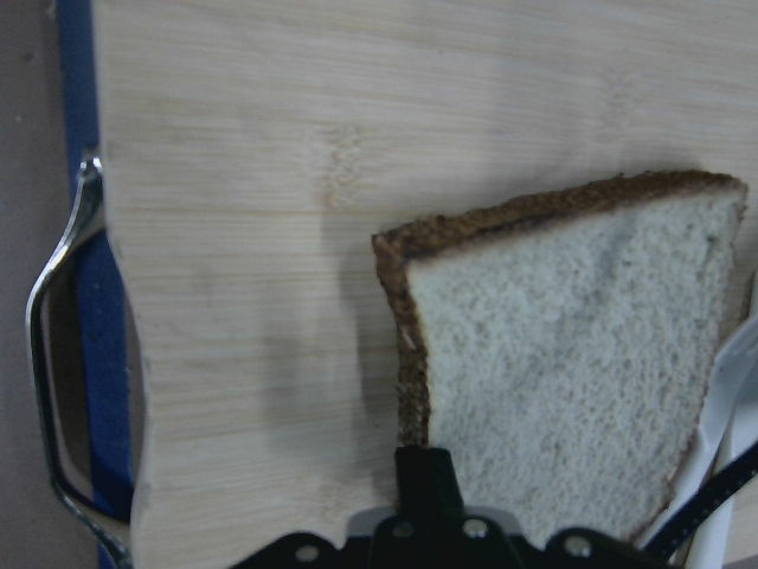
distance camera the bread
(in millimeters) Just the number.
152

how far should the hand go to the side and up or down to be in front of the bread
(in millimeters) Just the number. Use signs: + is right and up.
37, 38

